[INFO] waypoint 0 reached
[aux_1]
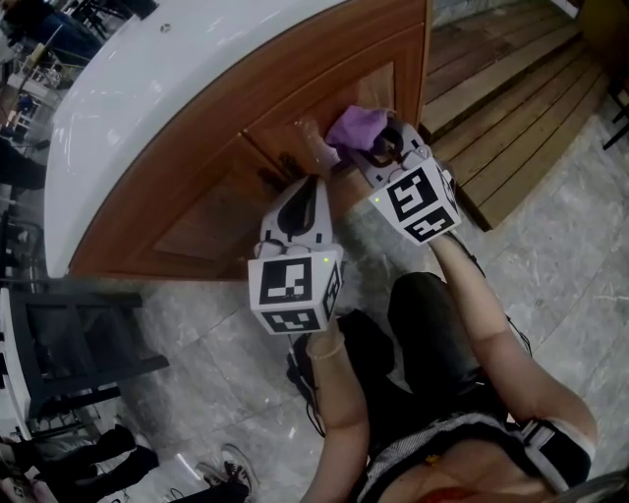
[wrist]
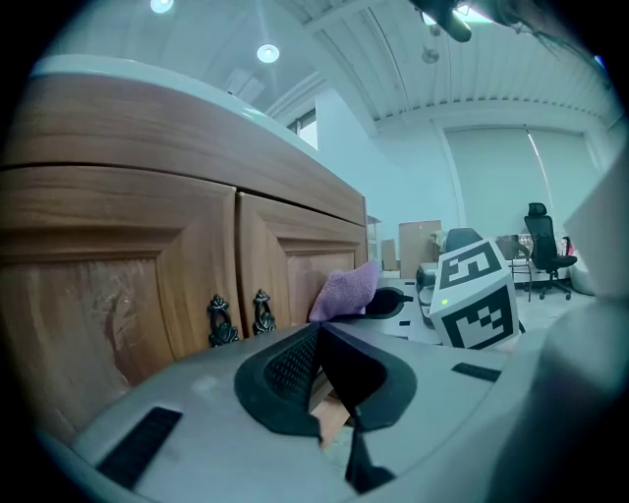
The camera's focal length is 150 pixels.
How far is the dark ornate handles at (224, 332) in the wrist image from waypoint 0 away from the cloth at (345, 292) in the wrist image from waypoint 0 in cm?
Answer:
12 cm.
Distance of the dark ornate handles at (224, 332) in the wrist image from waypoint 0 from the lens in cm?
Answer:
9 cm.
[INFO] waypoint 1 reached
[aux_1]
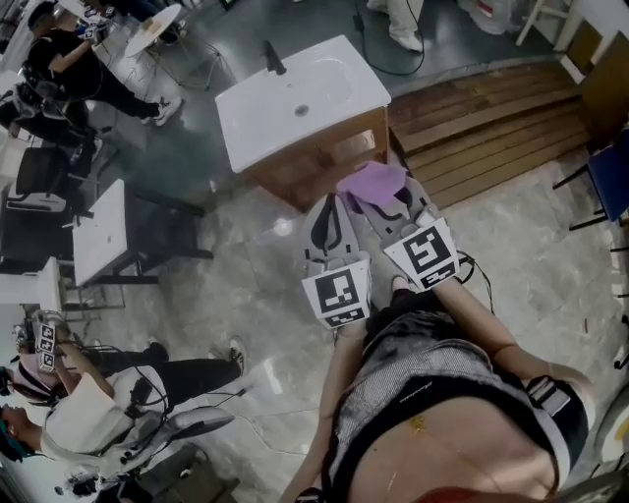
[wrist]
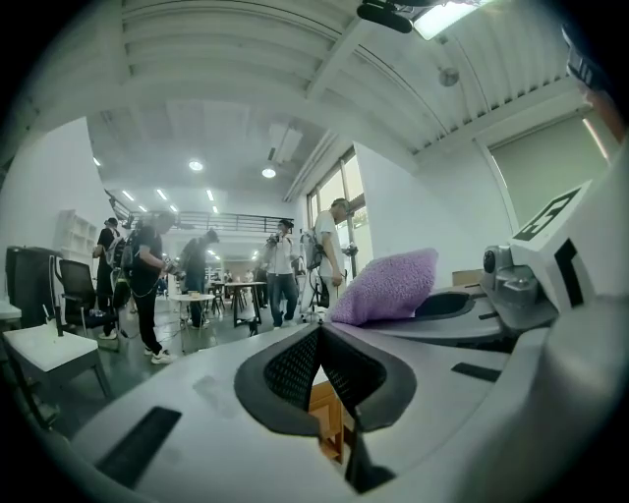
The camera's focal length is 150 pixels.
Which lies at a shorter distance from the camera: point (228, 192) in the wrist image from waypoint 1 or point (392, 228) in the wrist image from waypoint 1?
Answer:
Point (392, 228) in the wrist image from waypoint 1.
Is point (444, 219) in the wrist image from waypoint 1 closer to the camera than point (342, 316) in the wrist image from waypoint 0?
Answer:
No.
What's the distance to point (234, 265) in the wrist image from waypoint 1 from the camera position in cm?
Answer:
487 cm.
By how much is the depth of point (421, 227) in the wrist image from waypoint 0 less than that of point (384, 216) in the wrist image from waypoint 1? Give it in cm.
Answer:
80 cm.
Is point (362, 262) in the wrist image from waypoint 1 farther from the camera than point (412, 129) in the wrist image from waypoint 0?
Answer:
Yes.
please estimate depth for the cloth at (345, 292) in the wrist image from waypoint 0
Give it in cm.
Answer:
16 cm.
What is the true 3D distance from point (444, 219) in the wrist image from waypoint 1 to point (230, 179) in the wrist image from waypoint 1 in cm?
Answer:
644 cm.
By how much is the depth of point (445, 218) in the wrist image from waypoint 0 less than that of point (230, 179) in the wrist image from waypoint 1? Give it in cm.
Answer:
333 cm.
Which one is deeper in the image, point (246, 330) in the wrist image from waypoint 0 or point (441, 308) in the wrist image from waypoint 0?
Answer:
Point (246, 330) in the wrist image from waypoint 0.
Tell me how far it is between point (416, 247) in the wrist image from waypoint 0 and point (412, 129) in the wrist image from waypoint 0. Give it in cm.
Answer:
187 cm.
